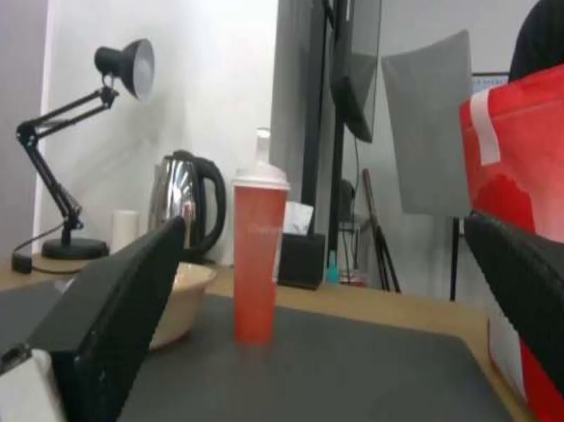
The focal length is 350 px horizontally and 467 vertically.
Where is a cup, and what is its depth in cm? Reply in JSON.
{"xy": [258, 259], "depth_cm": 48.5}
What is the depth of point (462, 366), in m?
0.495
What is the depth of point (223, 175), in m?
1.009
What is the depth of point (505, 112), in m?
0.364
